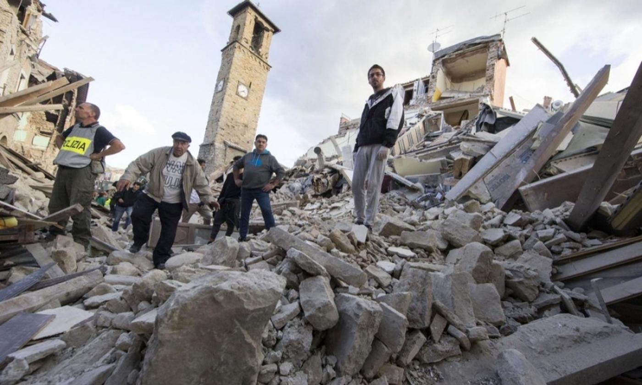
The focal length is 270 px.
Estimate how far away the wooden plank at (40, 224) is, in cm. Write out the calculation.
Edges: (18, 221), (57, 224)
Actual span ≈ 38.5 cm
Apparent span = sqrt((57 - 18)^2 + (224 - 221)^2) = 39 px
Distance from the camera = focal length * actual span / apparent span = 270 * 38.5 / 39 = 266.5 cm
